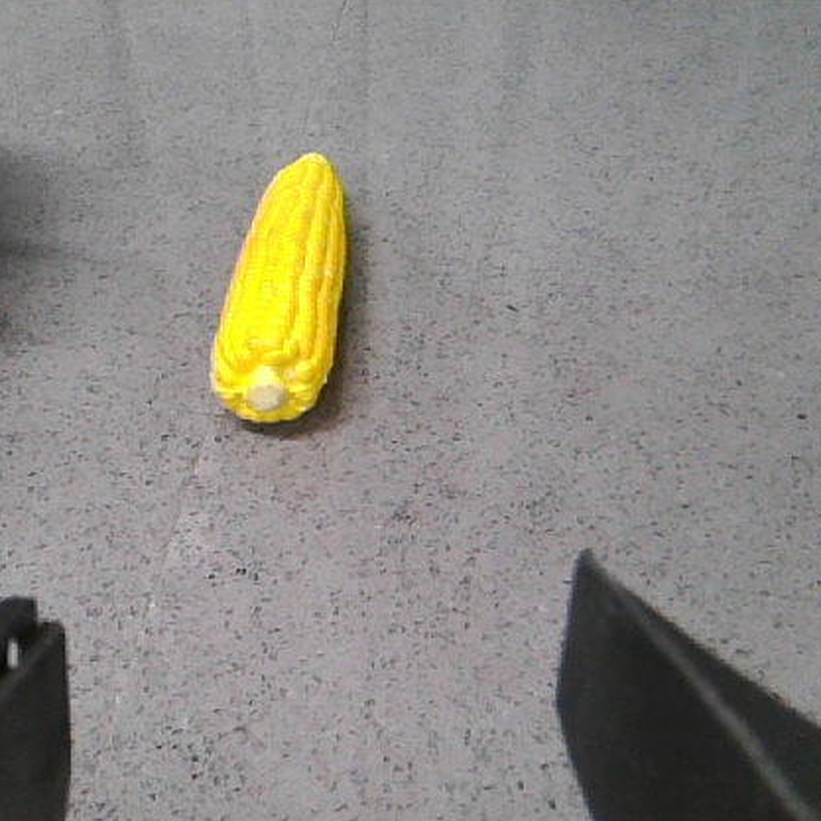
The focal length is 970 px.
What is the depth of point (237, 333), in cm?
37.6
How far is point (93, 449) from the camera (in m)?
0.39
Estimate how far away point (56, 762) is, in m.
0.11
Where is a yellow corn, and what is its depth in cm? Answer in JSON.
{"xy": [280, 317], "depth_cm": 37.5}
